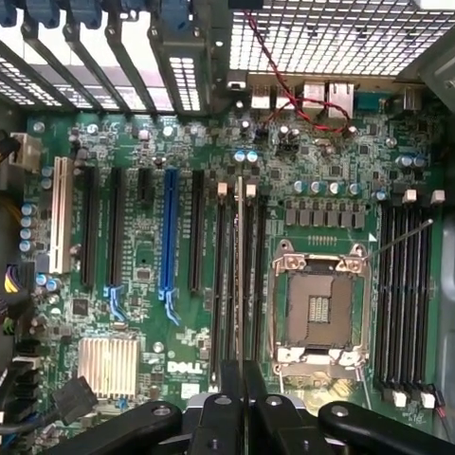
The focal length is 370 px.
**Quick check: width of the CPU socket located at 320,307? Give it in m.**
Around 0.077 metres.

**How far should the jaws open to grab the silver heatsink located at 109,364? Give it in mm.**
Around 44 millimetres.

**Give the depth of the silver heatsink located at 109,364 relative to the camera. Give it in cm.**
Around 27.9 centimetres.

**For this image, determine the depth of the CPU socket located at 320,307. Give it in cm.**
Around 28.3 centimetres.

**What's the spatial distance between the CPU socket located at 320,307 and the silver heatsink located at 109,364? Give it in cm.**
Around 16.5 centimetres.

